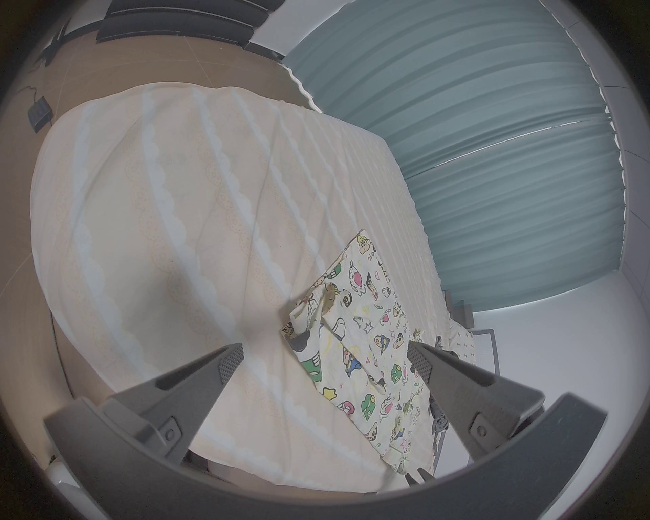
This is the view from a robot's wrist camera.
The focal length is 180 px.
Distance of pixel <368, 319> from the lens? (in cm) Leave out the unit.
29.3

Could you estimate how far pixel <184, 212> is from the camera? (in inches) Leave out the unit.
5.1

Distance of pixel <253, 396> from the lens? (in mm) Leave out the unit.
134

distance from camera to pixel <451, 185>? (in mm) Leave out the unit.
1151

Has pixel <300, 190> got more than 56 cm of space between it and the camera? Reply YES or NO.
NO

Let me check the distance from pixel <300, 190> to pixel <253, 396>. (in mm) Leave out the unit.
272

